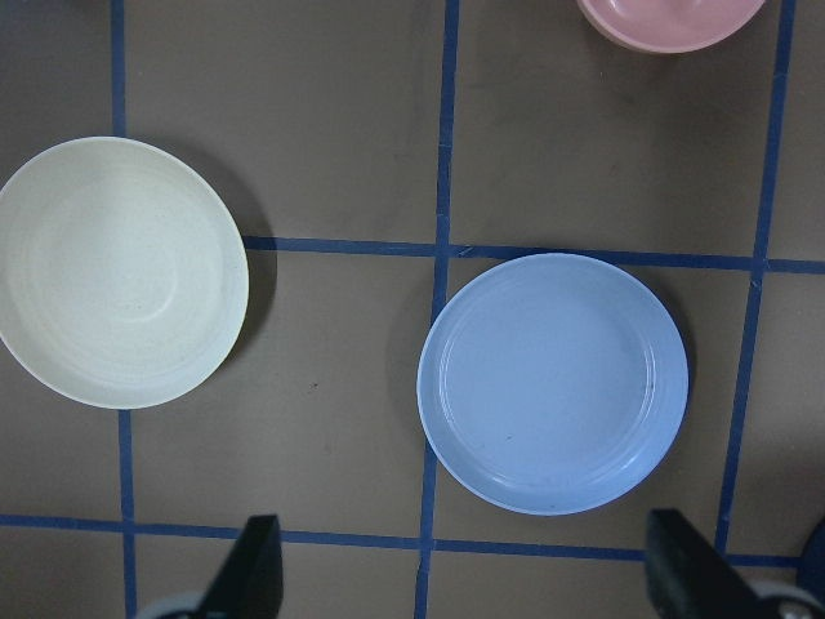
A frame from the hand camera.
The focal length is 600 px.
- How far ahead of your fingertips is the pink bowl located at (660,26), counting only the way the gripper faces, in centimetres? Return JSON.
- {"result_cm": 28.3}
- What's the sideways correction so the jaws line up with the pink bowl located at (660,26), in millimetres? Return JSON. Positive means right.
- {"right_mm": 157}
